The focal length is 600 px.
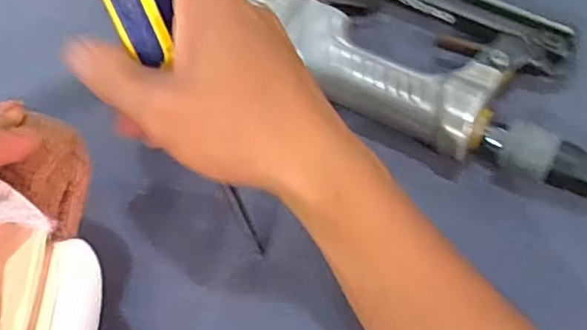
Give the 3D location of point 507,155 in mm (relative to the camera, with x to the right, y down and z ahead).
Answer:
(113, -5, 301)

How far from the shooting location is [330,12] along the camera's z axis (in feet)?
1.181

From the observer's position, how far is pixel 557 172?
0.286 metres

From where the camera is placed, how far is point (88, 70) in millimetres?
266

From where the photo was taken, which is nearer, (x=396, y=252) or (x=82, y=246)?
(x=396, y=252)

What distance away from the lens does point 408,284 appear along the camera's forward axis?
0.764 ft

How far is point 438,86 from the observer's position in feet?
1.024

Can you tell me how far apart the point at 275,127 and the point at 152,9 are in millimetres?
77

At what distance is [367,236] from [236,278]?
11.9 centimetres

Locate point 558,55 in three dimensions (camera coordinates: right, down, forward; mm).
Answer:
(150, -62, 318)

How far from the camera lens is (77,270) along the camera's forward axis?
0.280 metres

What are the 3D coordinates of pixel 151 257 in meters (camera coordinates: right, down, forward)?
(-0.078, 0.051, 0.354)

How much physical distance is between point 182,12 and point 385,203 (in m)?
0.114

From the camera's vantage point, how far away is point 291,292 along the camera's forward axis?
1.071 ft

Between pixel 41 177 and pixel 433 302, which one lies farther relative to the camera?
pixel 41 177

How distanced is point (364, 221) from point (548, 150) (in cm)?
11.8

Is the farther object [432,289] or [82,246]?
[82,246]

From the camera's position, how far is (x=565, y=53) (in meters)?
0.314

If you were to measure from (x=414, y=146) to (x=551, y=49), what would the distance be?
95mm

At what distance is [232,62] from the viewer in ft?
0.774
